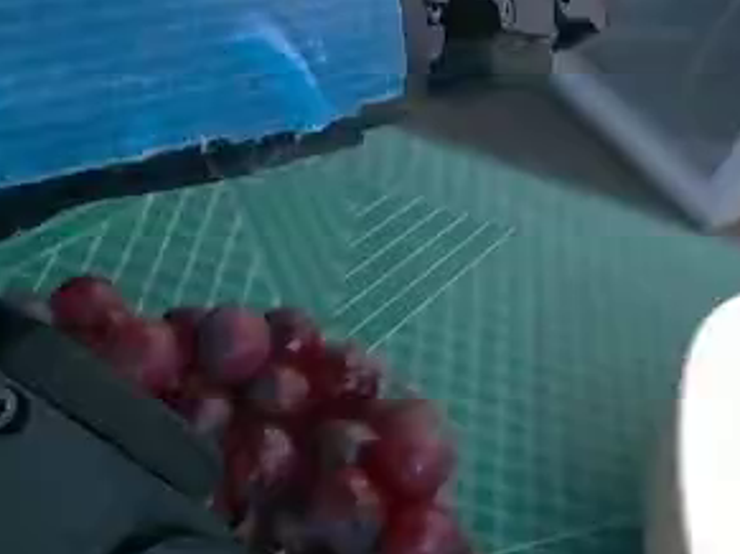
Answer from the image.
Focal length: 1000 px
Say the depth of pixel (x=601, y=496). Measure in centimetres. 30.2 centimetres
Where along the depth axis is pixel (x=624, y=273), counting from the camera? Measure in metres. 0.398 metres
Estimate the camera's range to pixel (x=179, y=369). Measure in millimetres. 222 millimetres
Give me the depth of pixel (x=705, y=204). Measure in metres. 1.746 metres
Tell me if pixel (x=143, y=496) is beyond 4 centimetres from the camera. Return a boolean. true
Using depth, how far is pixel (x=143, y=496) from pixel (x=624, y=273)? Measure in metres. 0.335 metres
